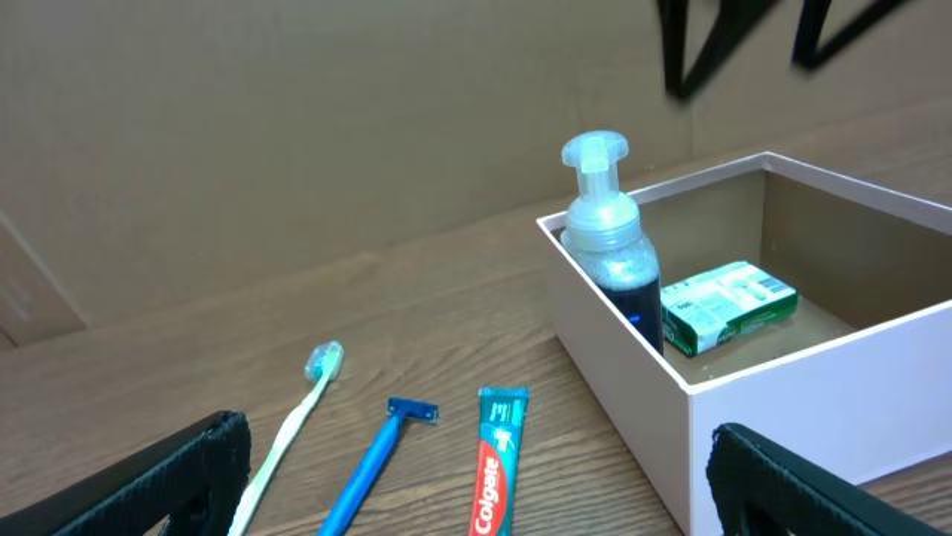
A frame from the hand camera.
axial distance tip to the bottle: 7.0 in.
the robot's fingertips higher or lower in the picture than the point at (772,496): Higher.
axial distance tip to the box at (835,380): 3.4 in.
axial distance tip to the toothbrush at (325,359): 10.5 in.
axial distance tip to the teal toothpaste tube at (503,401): 7.4 in.
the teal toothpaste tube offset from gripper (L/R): Right: 0.7 in.
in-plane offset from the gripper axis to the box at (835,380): Right: 5.8 in, down: 2.1 in.
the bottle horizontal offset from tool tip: Right: 2.8 in.
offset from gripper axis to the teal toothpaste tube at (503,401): Right: 0.7 in, down: 6.1 in.
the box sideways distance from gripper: Right: 5.8 in.
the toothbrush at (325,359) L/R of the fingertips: Left.
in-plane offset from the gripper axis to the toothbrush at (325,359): Left: 5.2 in, down: 7.0 in.
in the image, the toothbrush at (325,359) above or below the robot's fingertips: Above.
